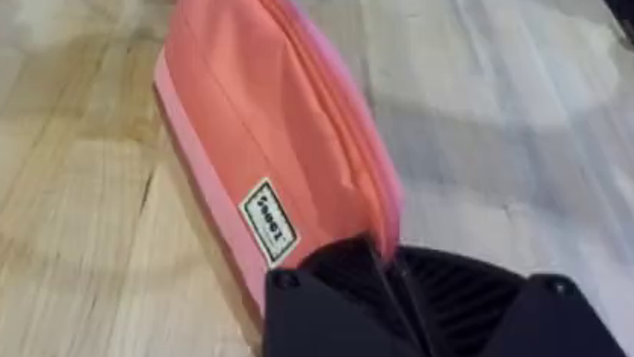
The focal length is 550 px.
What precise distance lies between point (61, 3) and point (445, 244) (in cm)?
30.3

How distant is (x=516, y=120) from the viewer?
400mm

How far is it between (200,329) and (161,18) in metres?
0.24

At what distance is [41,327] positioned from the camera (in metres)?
0.23

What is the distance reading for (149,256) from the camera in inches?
10.40

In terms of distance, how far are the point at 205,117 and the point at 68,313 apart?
0.354 ft

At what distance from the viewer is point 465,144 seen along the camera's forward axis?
1.219ft

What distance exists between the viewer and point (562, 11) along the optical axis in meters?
0.52

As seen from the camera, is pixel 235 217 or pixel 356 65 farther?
pixel 356 65

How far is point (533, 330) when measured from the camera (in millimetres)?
147

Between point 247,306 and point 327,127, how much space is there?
10.3cm

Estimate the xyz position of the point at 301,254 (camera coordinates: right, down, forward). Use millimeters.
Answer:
(-6, 29, 206)

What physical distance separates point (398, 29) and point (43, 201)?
0.971 ft

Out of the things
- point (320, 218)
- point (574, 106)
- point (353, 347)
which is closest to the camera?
point (353, 347)

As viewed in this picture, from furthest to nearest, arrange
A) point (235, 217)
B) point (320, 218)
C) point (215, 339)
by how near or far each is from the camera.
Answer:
1. point (215, 339)
2. point (235, 217)
3. point (320, 218)

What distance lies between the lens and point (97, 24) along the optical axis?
370 millimetres

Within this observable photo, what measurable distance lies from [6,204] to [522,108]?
13.42 inches

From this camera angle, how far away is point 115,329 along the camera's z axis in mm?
237

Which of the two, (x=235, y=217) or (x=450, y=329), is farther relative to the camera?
(x=235, y=217)

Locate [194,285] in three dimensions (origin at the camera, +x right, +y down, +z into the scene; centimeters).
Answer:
(-5.9, 5.2, 26.0)

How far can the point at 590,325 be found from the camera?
151 mm

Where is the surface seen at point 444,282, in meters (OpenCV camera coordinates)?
(0.037, 0.031, 0.167)
